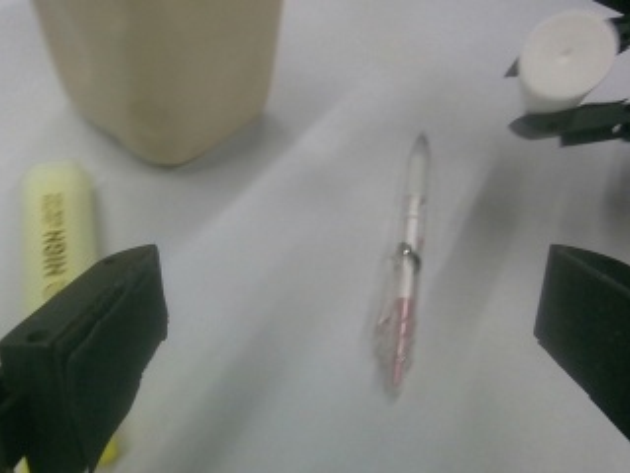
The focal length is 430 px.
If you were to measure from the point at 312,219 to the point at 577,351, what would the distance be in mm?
135

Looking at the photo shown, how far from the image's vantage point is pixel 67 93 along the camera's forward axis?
0.193m

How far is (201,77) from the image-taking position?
0.166 meters

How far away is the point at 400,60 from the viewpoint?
11.64 inches

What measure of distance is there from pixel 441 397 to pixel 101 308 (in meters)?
0.141

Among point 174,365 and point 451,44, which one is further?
point 451,44

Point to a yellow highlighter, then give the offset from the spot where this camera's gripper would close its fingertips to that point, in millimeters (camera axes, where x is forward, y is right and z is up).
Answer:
(56, 231), offset (44, -105, 9)

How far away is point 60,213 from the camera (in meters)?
0.162

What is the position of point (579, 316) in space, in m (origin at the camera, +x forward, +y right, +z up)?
(0.081, 0.050, -0.015)

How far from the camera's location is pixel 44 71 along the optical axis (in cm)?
21.9

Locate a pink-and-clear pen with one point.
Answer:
(406,267)

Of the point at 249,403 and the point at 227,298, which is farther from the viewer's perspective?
the point at 227,298

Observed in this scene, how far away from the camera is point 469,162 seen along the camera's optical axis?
25.0 centimetres

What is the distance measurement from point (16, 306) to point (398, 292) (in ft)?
0.481

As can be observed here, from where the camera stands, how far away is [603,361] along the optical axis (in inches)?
2.99

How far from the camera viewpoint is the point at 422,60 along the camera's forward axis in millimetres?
301

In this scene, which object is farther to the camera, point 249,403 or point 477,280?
point 477,280

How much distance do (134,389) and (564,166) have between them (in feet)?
0.910

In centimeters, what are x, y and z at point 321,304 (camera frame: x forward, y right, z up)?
(17.9, 0.3, -2.8)
